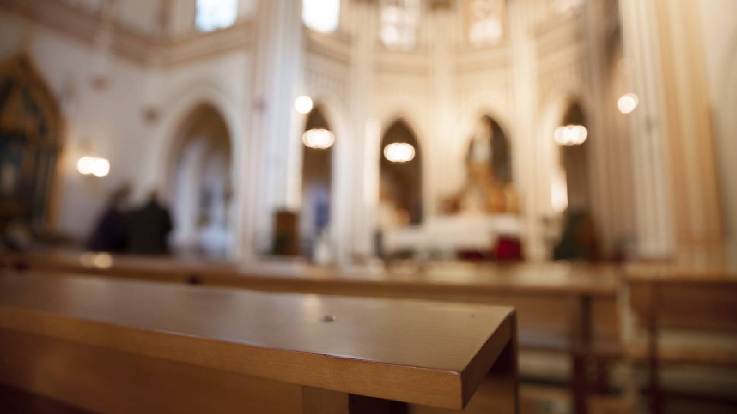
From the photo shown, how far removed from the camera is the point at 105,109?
28.2 ft

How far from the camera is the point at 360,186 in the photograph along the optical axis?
10677mm

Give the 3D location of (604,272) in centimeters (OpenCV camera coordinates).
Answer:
(159, 44, 254)

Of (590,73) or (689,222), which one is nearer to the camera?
(689,222)

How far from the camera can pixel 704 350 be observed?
2017 millimetres

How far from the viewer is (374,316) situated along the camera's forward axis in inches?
26.5

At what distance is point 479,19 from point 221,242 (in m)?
10.2

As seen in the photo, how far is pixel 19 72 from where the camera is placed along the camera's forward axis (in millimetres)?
7332

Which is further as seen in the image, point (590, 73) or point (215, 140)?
point (215, 140)

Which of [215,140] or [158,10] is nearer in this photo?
[158,10]

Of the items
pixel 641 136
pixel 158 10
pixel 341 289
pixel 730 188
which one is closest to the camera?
pixel 341 289

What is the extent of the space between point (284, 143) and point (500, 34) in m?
7.20

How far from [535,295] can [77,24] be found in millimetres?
10397

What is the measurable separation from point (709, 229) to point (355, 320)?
4939 mm

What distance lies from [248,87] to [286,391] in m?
8.77

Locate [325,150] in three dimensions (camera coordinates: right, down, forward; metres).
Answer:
(-1.67, -2.20, 14.69)

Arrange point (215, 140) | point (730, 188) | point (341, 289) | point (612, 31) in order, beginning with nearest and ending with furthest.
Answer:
point (341, 289), point (730, 188), point (612, 31), point (215, 140)

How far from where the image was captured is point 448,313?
691mm

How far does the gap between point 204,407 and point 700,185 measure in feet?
17.1

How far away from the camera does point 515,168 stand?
33.2 feet

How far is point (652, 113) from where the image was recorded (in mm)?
4634

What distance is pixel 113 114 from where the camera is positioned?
8754mm

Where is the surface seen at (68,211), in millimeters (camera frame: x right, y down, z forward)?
(-6207, 93, 7883)
